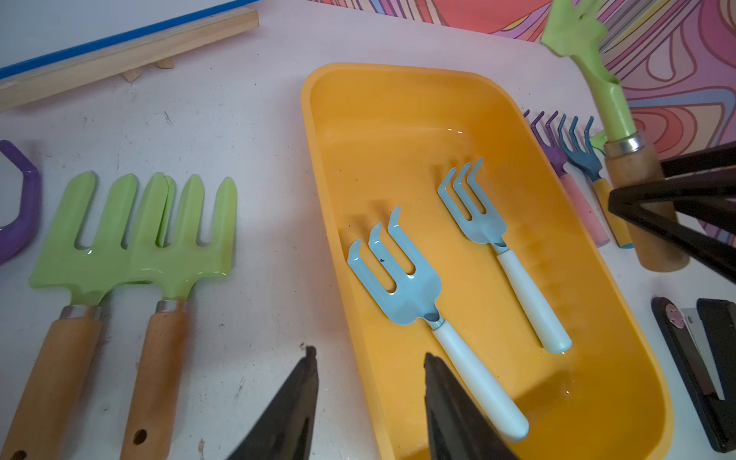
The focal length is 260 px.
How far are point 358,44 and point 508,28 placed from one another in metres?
0.37

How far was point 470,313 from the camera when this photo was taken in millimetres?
258

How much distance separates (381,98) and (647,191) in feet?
0.74

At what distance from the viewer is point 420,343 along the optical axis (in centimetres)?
23.3

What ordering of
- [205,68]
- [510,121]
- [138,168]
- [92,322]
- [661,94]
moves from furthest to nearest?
[661,94]
[510,121]
[205,68]
[138,168]
[92,322]

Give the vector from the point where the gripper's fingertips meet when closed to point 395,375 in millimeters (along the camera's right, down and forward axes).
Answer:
(22, 67, 122)

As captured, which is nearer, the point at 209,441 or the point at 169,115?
the point at 209,441

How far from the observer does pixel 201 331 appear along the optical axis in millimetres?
191

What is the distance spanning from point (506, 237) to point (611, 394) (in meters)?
0.16

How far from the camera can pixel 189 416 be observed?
172mm

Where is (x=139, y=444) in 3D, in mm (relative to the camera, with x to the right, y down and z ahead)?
(-128, 114, 143)

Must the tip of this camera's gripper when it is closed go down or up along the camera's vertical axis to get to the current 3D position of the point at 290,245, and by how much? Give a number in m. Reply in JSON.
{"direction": "up", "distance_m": 0.034}

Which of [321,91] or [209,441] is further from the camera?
[321,91]

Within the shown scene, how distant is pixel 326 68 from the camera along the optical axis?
0.23m

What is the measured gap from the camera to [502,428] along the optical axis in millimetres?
216

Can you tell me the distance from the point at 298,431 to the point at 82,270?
0.21 m

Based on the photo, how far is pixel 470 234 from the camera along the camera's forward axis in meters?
0.29

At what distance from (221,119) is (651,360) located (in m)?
0.44

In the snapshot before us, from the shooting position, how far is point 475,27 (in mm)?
509

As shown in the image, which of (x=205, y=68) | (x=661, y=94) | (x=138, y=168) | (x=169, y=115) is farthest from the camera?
(x=661, y=94)

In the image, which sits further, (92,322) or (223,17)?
(223,17)

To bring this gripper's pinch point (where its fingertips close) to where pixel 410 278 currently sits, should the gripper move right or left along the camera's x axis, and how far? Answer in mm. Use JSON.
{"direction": "right", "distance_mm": 41}

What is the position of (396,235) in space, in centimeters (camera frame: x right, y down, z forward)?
(2.8, 0.9, 26.2)

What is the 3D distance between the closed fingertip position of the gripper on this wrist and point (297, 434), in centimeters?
3.1

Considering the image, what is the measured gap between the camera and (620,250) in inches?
14.57

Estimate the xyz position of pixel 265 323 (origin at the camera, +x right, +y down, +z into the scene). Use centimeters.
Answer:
(-8.2, 7.2, 20.5)

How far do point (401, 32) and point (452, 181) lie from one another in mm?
269
